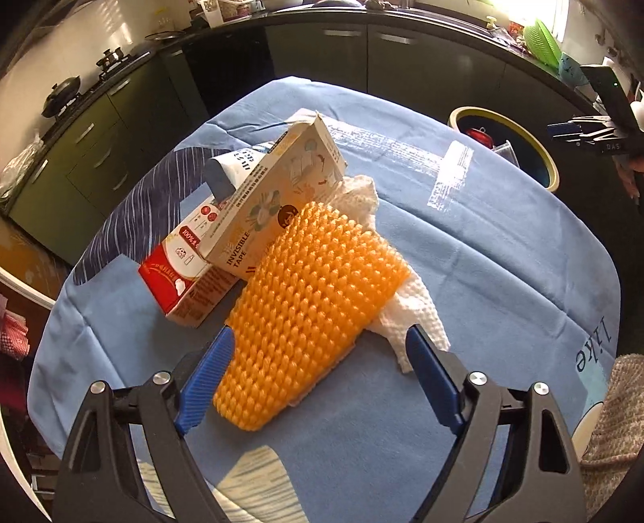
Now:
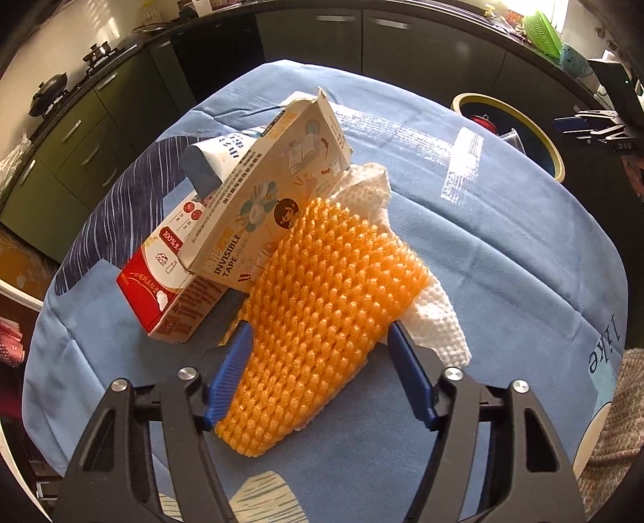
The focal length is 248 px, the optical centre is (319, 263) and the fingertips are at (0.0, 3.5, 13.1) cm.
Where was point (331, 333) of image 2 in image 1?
[321, 318]
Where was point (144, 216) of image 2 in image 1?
[162, 217]
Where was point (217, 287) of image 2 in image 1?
[228, 279]
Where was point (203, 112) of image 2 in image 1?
[216, 126]
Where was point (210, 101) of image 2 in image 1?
[223, 116]
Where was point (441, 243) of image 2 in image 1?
[424, 246]
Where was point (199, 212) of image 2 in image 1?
[215, 215]
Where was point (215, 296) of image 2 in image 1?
[225, 287]
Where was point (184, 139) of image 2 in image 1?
[200, 150]
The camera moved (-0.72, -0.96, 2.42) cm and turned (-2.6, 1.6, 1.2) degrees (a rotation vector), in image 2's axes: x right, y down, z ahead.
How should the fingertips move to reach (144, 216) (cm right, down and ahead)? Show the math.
Same point in image 1: (162, 217)
Lens distortion: too large to triangulate
Depth ≈ 17.6 cm
Right of the camera ≈ -15.4 cm
Down from the camera ≈ -4.1 cm
From the fingertips = (right, down, depth) − fingertips = (-15.4, -4.1, 17.6) − (0.0, 3.5, 13.1) = (-15.4, -7.6, 4.5) cm
Between the fingers? no
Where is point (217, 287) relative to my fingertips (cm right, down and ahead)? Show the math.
Same point in image 1: (228, 279)
Lens distortion: small
With the camera's turn undone = (228, 279) rotated by (2.6, -1.6, -1.2) degrees = (220, 270)
Disparity in y = 270 − 287 = -17 px
Pixels from centre = 270 − 263 = 7 px
Depth = (focal length × move down − pixels from centre × move ahead) / disparity = (248 × (-0.96) − 7 × 2.42) / (-17) = (-238.08 − 16.94) / (-17) = -255.02 / (-17) = 15.0 cm
Right of the camera ≈ -6.6 cm
Down from the camera ≈ 1.5 cm
From the fingertips = (right, down, depth) − fingertips = (-6.6, 1.5, 15.0) − (0.0, 3.5, 13.1) = (-6.6, -2.0, 1.9) cm
Between the fingers? no
